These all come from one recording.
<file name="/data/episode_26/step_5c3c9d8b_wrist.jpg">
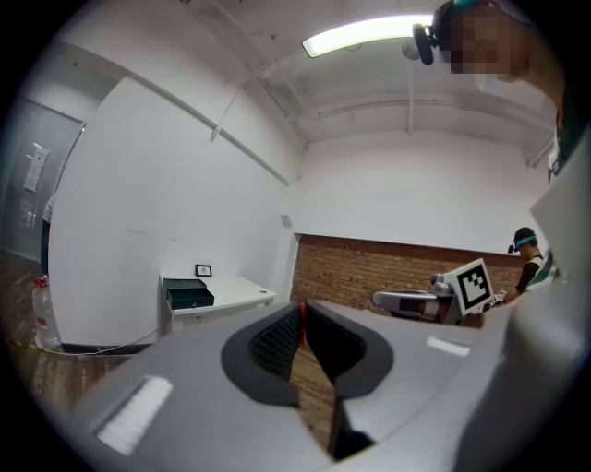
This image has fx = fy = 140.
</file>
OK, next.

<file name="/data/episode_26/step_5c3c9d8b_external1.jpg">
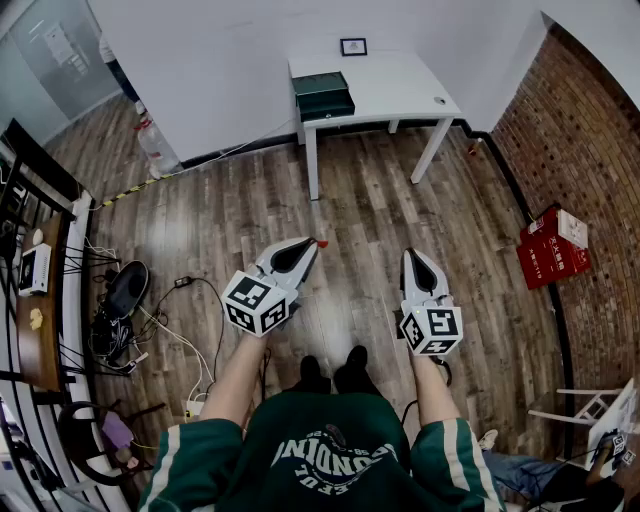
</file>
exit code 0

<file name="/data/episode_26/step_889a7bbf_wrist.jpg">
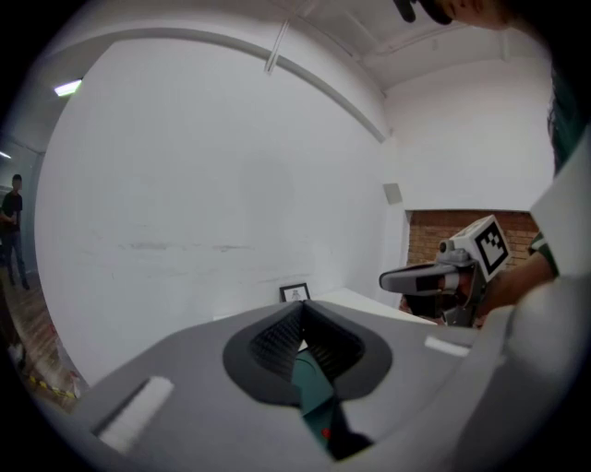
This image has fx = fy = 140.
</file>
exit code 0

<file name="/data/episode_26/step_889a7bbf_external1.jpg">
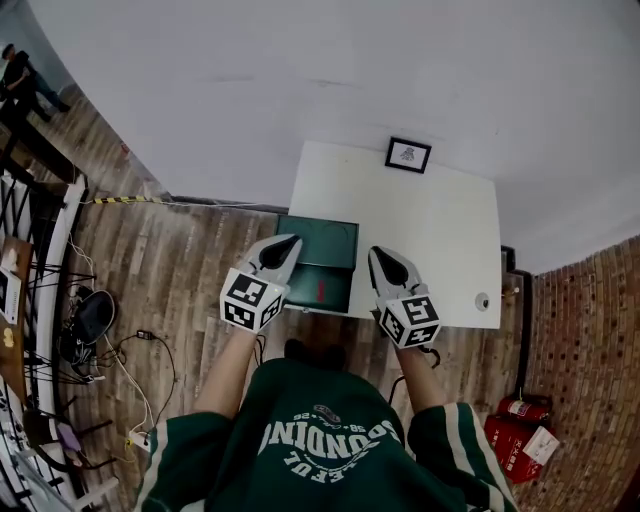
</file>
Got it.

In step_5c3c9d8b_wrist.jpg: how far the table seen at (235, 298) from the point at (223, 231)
The real-world distance between the table seen at (235, 298) and the point at (223, 231) is approximately 0.7 meters.
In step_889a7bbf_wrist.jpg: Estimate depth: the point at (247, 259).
Measured from the camera, the point at (247, 259) is 0.5 meters away.
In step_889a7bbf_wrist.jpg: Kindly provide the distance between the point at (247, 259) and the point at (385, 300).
The straight-line distance between the point at (247, 259) and the point at (385, 300) is 1.4 meters.
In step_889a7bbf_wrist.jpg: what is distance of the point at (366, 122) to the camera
The picture puts the point at (366, 122) at a depth of 0.9 meters.
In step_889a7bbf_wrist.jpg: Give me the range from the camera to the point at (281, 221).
From the look of it, the point at (281, 221) is 0.6 meters from the camera.
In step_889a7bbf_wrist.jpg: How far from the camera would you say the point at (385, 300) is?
The distance between the lens and the point at (385, 300) is 1.2 meters.
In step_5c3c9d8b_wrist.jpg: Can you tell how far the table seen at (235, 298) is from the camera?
The table seen at (235, 298) appears at a camera distance of 0.9 meters.
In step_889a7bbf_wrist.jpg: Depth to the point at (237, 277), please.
The camera's distance to the point at (237, 277) comes out to 0.5 meters.
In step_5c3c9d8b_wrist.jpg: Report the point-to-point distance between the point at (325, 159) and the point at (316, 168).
The Euclidean distance from the point at (325, 159) to the point at (316, 168) measures 0.2 meters.
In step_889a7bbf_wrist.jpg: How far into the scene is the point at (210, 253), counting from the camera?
From the lens, the point at (210, 253) is about 0.5 meters away.
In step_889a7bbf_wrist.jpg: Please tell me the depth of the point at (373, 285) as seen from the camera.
Measured from the camera, the point at (373, 285) is 1.1 meters away.
